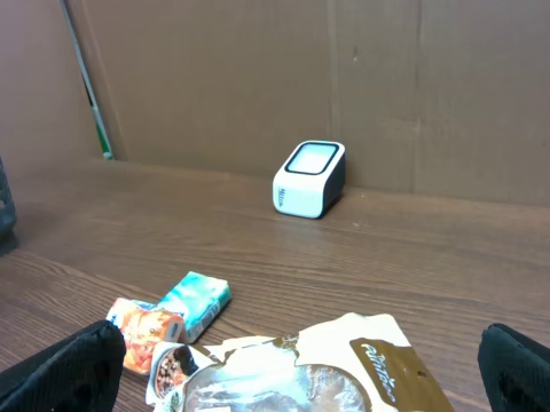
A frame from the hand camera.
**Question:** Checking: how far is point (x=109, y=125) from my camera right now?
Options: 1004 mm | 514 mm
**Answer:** 1004 mm

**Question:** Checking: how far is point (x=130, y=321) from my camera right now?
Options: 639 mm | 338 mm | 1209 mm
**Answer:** 338 mm

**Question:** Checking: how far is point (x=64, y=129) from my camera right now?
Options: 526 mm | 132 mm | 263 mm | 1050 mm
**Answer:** 1050 mm

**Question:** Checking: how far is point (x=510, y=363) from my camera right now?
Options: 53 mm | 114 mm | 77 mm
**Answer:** 77 mm

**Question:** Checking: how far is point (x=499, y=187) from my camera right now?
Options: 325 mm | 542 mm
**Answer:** 542 mm

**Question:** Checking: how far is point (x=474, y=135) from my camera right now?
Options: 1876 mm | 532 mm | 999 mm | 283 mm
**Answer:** 532 mm

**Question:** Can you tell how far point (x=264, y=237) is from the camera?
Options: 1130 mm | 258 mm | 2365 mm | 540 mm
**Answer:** 540 mm

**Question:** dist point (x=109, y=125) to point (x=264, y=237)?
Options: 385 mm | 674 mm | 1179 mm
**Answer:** 674 mm

